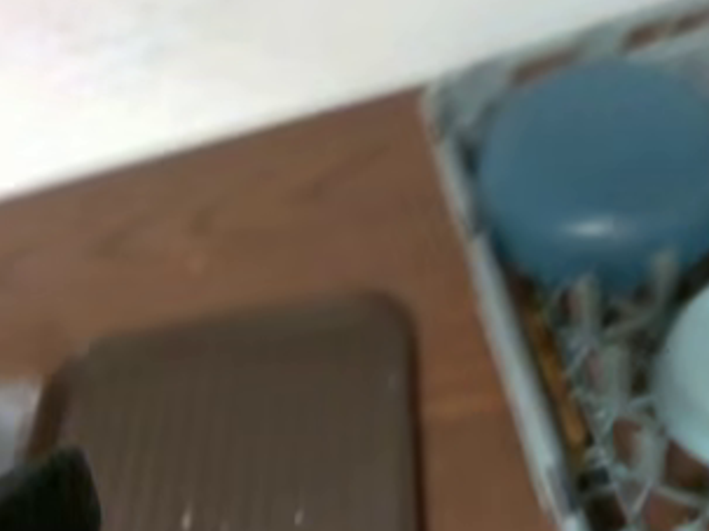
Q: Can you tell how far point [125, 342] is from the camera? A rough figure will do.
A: 26in
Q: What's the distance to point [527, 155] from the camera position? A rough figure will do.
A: 20in
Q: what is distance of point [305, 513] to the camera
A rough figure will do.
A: 21in
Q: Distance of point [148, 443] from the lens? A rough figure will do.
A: 24in
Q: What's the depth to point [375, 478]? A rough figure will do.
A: 21in
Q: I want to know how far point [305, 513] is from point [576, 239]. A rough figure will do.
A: 10in
